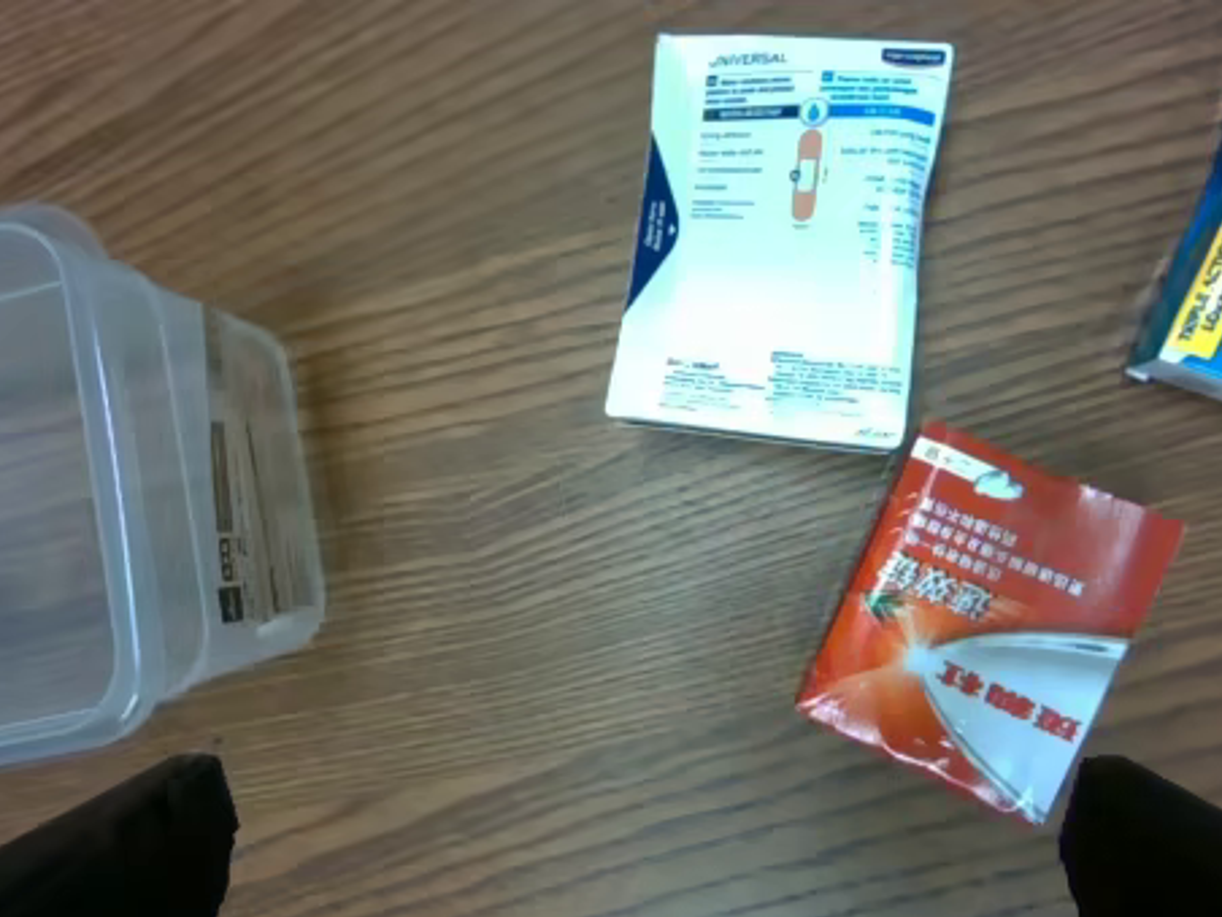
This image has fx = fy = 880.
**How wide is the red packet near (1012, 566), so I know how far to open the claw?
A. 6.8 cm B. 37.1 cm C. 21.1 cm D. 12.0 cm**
A

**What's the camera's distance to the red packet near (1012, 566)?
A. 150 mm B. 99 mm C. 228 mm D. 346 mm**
C

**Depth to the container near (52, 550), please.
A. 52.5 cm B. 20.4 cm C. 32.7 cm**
C

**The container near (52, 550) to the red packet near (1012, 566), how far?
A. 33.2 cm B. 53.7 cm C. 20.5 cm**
A

